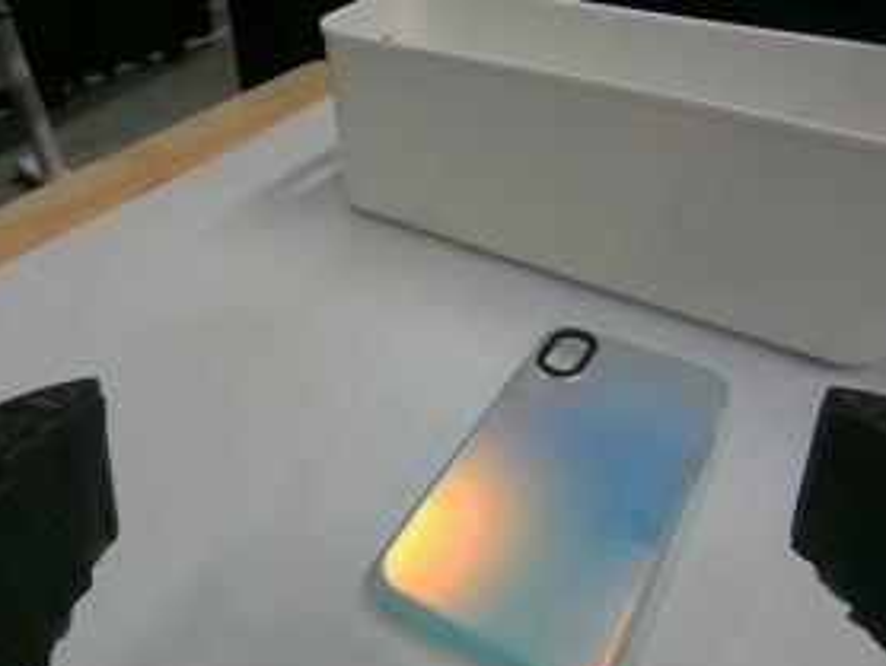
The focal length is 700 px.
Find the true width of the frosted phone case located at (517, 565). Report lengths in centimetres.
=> 7.4
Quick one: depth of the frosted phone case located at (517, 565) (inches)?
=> 8.5
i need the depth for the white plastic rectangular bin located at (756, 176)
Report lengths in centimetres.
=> 24.7
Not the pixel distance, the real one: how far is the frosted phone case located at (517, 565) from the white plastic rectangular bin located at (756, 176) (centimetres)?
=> 16.3
